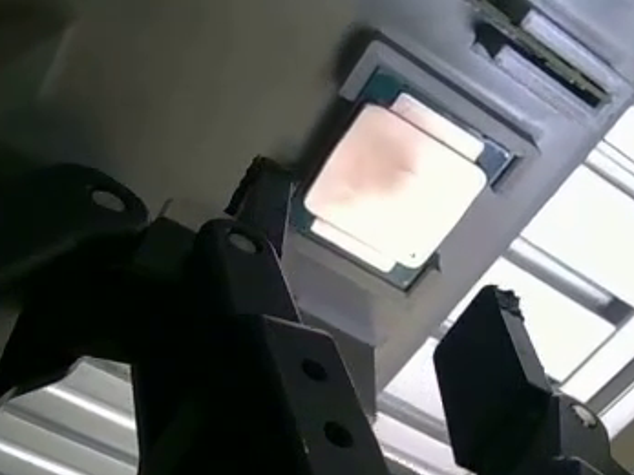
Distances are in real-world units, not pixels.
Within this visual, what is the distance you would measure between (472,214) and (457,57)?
0.159 ft

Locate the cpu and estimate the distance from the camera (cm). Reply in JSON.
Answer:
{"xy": [391, 196], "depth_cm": 20.6}

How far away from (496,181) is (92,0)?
0.122 metres

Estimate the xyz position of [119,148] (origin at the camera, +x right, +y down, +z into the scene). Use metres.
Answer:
(-0.058, -0.026, 0.219)

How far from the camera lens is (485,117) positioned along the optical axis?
0.199 meters

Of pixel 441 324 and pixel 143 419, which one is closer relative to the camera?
pixel 143 419

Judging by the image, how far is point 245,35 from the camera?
0.202 meters

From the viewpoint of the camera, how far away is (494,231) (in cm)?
22.6

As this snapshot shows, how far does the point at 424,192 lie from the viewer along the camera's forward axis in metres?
0.205

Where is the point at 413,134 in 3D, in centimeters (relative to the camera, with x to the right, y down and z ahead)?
(2.7, -2.8, 19.8)

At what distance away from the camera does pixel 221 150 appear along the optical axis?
0.715 ft

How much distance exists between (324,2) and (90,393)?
0.551 feet

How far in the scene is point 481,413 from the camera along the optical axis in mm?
132

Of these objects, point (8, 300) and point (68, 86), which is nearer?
point (8, 300)

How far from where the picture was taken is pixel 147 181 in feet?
0.733

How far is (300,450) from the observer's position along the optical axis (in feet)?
0.234

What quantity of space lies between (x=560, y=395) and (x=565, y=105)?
9.0 centimetres

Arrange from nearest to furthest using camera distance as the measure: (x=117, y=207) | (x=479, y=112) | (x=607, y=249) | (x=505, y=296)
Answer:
(x=117, y=207), (x=505, y=296), (x=479, y=112), (x=607, y=249)
